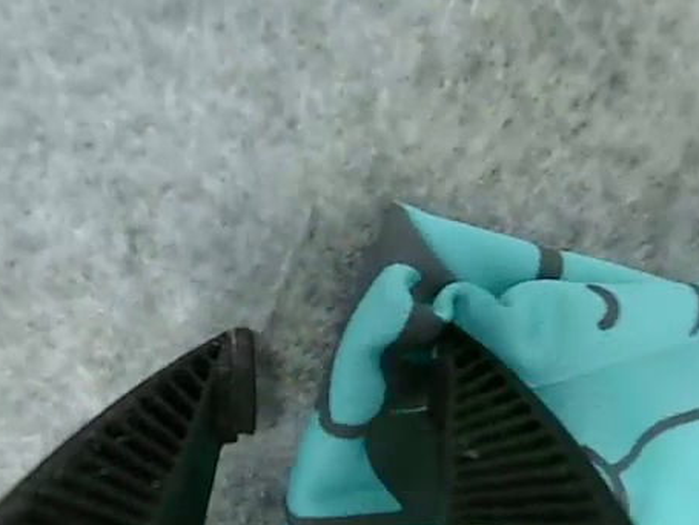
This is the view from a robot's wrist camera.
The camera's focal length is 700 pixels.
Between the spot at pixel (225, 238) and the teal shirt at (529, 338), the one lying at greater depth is the teal shirt at (529, 338).
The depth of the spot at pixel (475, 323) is 13.2 cm.
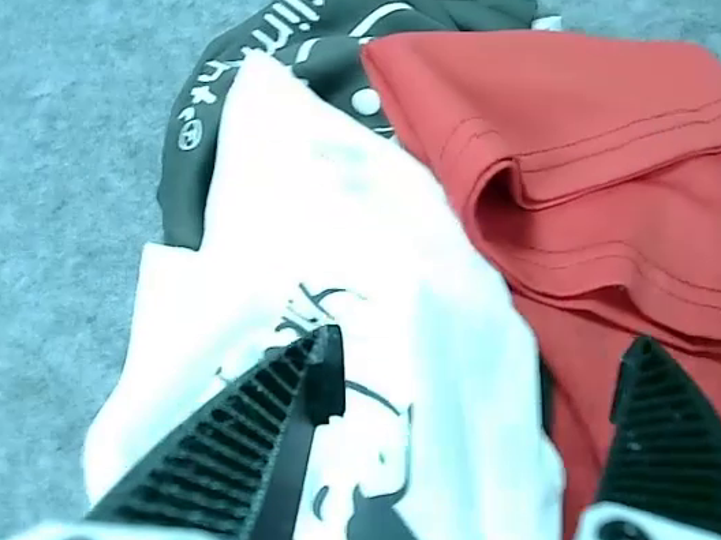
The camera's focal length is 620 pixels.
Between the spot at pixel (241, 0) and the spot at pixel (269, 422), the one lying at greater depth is the spot at pixel (241, 0).
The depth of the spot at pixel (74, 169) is 34.0 cm.
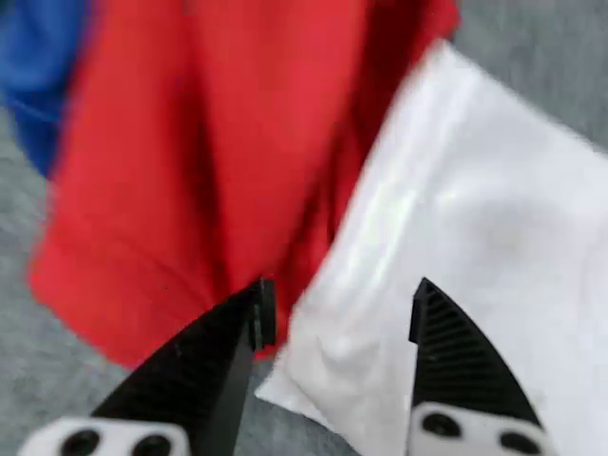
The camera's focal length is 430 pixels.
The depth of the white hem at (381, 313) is 16.8 cm.
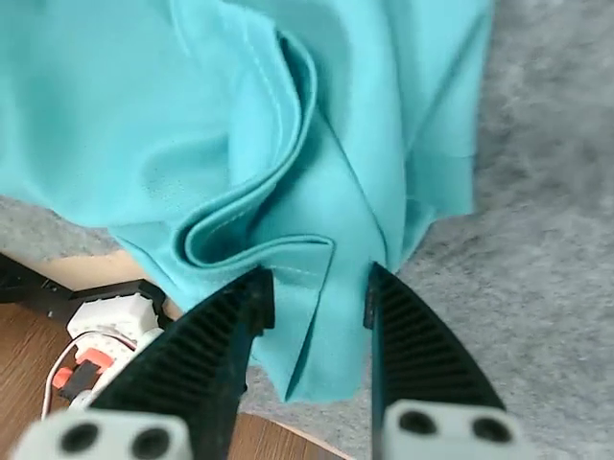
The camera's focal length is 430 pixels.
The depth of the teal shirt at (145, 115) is 15.0 cm.
